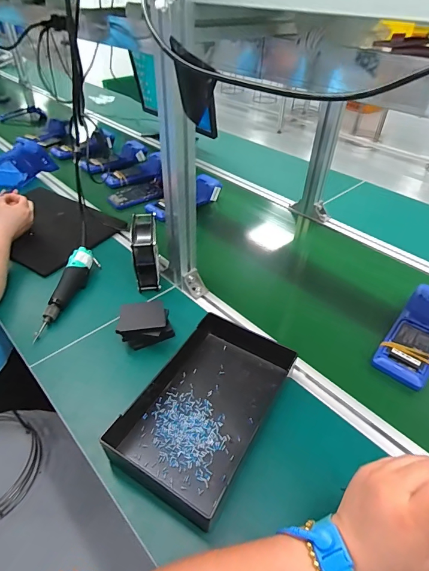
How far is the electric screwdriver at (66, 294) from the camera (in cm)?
65.9
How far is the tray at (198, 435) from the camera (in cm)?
49.6
